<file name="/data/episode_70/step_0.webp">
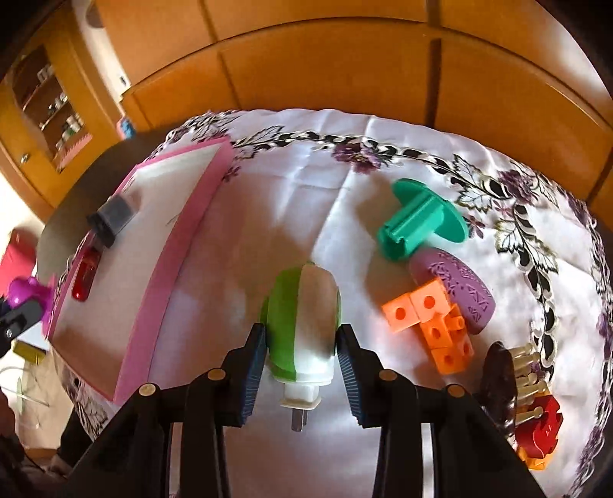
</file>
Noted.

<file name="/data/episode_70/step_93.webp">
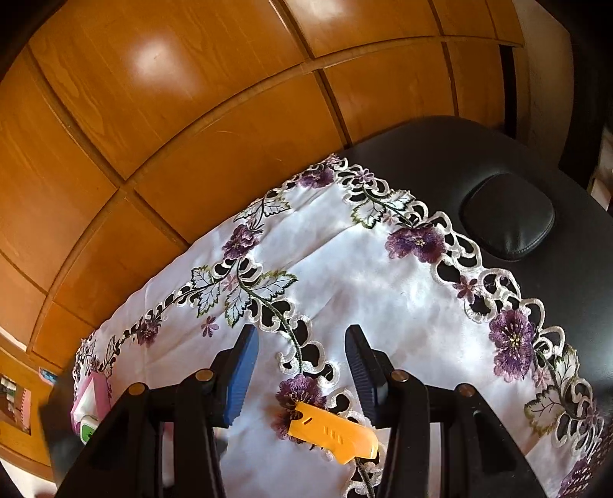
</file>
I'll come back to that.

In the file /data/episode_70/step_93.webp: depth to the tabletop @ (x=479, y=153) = 24.8 cm
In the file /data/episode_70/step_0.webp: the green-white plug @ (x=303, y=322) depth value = 10.8 cm
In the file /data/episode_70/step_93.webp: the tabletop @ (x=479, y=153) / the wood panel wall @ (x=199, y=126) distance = 44.0 cm
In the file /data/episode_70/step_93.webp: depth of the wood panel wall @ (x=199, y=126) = 30.5 cm
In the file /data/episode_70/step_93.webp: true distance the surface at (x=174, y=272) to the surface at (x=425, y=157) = 43.8 cm
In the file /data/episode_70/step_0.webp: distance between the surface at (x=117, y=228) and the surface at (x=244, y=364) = 27.1 cm
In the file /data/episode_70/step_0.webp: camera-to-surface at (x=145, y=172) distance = 29.6 cm
